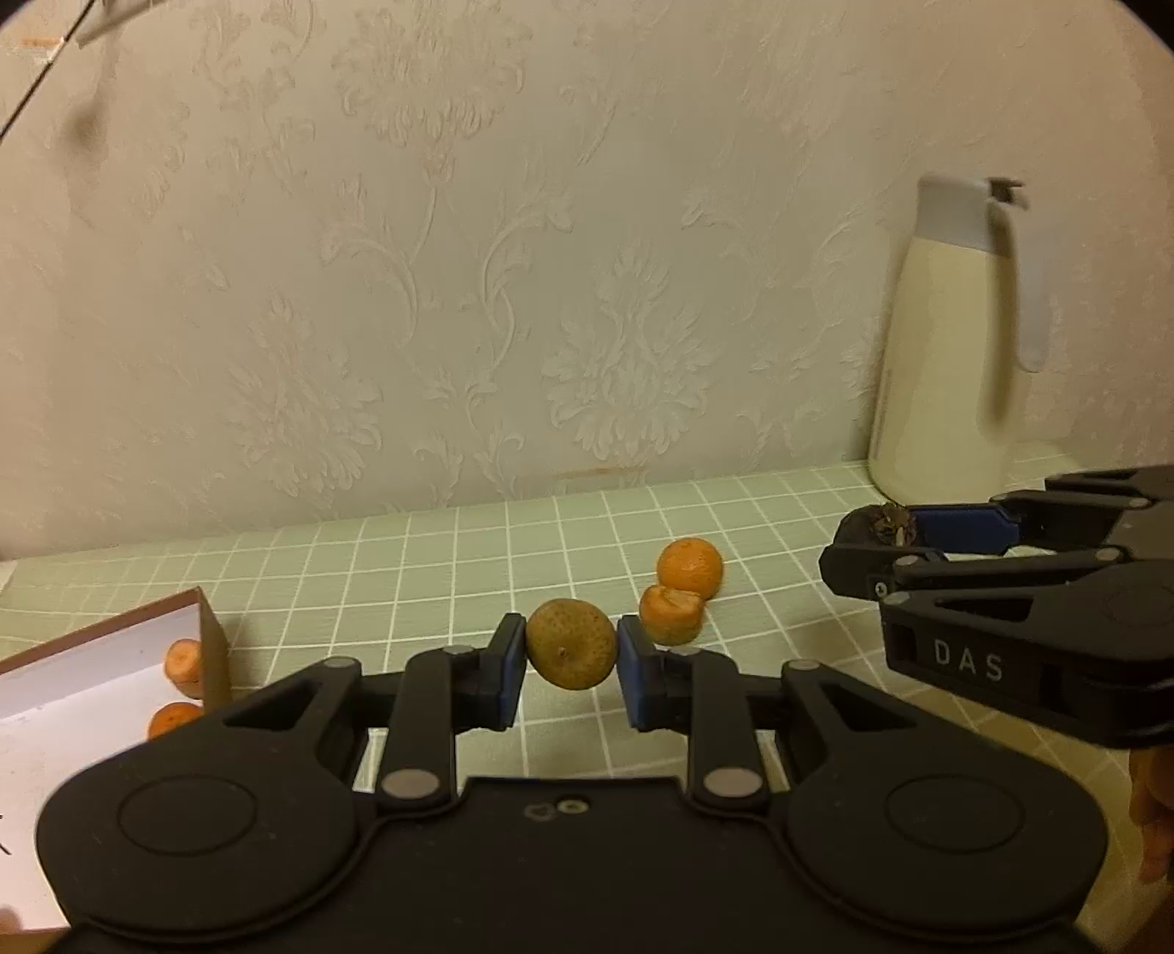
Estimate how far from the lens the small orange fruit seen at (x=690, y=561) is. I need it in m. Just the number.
0.307
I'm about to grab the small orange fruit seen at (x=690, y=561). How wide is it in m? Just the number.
0.038
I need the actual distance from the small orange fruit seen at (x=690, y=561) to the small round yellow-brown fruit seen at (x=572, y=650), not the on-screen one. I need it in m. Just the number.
0.179
